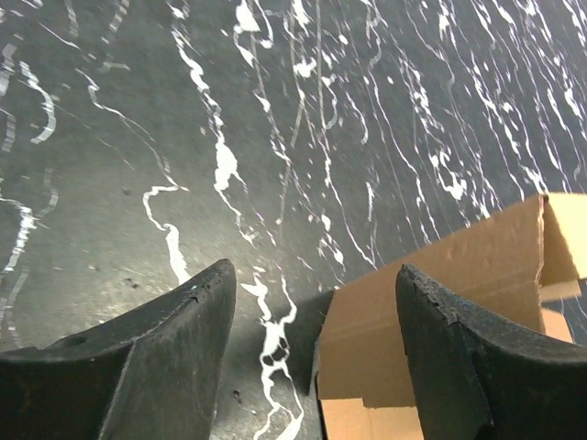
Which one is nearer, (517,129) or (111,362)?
(111,362)

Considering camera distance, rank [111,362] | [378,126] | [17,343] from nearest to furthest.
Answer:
[111,362]
[17,343]
[378,126]

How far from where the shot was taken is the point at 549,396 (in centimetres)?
4.9

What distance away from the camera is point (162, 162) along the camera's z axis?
20.5 centimetres

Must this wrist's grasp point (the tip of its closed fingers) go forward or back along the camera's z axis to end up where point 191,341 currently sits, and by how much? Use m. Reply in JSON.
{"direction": "back", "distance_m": 0.047}

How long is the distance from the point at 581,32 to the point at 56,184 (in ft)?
2.379

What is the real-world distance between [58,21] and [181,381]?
0.195 m

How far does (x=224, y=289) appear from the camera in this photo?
0.135m

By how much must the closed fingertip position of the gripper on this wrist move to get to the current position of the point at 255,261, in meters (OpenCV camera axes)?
(-0.028, 0.003, 0.063)

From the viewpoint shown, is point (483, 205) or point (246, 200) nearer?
point (246, 200)

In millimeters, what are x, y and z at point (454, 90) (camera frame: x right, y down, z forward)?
(148, -119, 355)

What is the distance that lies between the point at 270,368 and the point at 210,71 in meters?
0.169

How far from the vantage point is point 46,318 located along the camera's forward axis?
16.3 centimetres

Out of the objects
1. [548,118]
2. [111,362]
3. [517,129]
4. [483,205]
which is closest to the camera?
[111,362]

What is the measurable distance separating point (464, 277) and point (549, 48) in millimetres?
511

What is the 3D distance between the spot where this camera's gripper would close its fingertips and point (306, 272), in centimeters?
7.6

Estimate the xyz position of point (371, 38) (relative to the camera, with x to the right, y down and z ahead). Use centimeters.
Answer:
(6.4, -14.9, 32.0)

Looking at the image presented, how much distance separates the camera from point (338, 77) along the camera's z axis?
0.941ft

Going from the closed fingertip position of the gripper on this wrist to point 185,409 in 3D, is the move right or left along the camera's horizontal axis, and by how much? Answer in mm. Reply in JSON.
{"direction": "left", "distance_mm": 34}

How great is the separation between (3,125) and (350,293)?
178 mm

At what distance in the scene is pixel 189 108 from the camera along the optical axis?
22.2 cm

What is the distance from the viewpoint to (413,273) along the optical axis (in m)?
0.129

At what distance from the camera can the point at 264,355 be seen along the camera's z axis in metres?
0.199

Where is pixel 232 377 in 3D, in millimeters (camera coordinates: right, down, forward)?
(-28, 74, 188)

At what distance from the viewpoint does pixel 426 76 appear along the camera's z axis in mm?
340

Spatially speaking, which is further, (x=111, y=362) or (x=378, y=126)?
(x=378, y=126)

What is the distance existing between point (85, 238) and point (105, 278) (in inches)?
0.76
